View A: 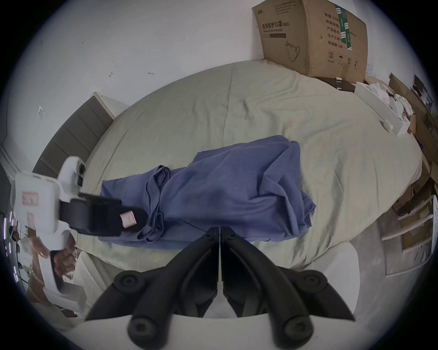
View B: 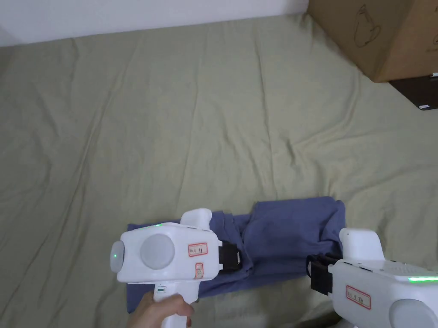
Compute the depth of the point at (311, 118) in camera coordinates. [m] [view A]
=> Its depth is about 0.243 m.
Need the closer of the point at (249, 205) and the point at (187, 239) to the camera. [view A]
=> The point at (249, 205) is closer.
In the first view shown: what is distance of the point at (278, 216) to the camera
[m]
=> 0.133 m from the camera.
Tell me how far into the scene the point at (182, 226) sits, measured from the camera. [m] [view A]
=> About 0.183 m from the camera.
